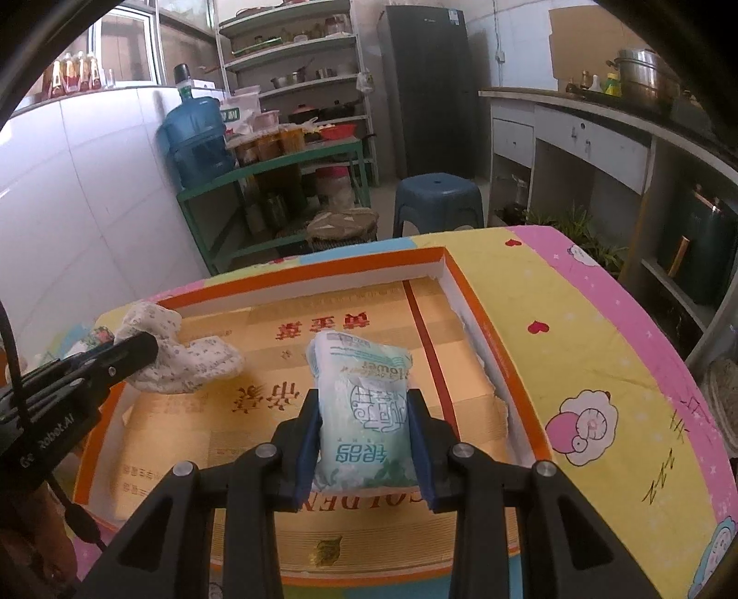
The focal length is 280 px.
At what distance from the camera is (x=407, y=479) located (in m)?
0.093

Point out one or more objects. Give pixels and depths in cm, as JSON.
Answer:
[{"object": "soft pale-green plastic tissue pack", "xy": [362, 401], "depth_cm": 10.6}]

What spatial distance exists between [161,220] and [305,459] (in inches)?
45.84

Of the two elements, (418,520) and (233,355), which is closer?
(418,520)

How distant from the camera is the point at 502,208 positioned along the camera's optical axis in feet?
3.959

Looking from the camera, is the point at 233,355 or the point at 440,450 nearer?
the point at 440,450

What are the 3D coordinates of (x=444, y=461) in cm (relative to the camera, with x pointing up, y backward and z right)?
(-4.0, -7.3, 2.3)

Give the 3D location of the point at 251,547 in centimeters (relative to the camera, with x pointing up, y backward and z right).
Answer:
(-4.6, -4.0, -2.3)

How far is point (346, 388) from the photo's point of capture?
0.107 meters

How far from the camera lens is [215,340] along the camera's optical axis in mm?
171

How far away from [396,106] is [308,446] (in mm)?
2235

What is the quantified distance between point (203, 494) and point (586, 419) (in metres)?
0.203

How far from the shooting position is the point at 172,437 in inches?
6.20

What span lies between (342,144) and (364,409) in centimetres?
111.3

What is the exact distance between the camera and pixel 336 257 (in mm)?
317

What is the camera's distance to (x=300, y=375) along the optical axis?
18.7 cm

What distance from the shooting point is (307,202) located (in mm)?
1862

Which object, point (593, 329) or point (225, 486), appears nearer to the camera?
point (225, 486)
